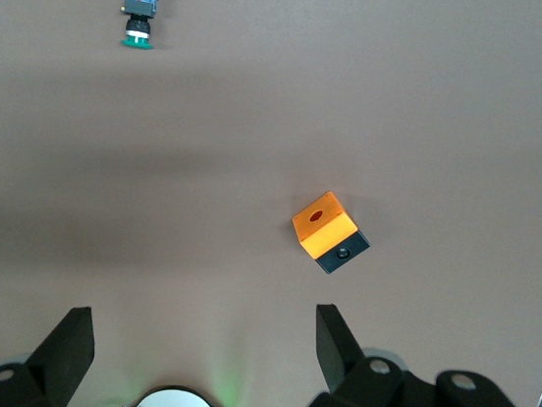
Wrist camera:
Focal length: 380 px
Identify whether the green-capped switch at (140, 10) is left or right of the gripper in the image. From what I can see, left.
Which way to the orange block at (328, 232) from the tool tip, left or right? Right, as far as I can tell.
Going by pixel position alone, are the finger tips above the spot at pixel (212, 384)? Yes.
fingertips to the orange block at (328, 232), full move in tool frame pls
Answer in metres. Shift 0.143 m right, 0.056 m down and 0.330 m forward.
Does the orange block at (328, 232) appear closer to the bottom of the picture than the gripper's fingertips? No.
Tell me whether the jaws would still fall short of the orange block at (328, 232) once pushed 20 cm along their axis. yes
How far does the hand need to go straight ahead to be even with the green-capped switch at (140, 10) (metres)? 0.316 m ahead.
